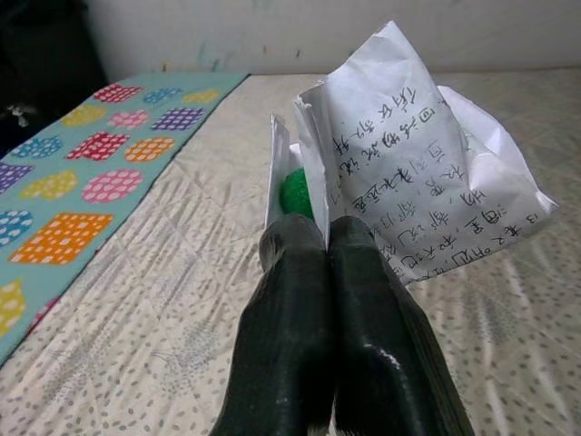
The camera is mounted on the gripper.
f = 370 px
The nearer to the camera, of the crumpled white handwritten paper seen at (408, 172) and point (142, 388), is the crumpled white handwritten paper seen at (408, 172).
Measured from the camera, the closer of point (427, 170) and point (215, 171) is point (427, 170).
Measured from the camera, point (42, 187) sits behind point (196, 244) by 196 millimeters.
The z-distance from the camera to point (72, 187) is 819 millimeters.
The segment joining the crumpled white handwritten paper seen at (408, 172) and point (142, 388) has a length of 443 millimeters.
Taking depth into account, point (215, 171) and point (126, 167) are 223 millimeters apart.
